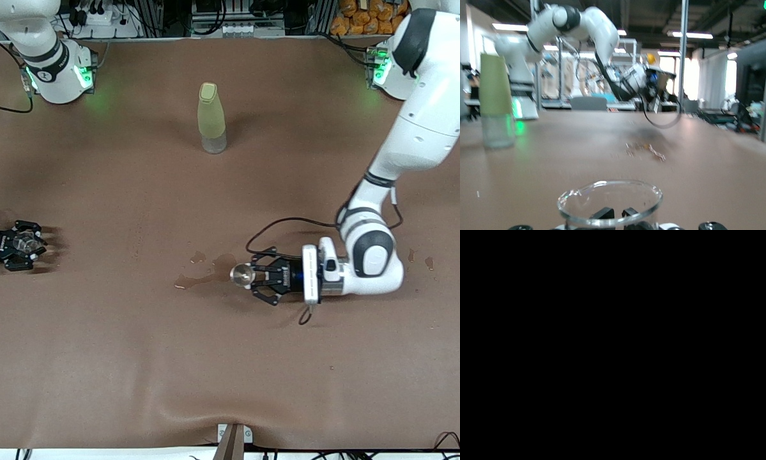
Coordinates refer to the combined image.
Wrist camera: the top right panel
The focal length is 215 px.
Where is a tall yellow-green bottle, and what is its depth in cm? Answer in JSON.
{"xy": [496, 102], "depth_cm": 52.0}
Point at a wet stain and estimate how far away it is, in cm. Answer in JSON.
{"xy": [647, 149], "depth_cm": 59.1}
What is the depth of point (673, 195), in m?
0.32
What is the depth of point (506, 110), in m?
0.54
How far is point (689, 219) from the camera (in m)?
0.26
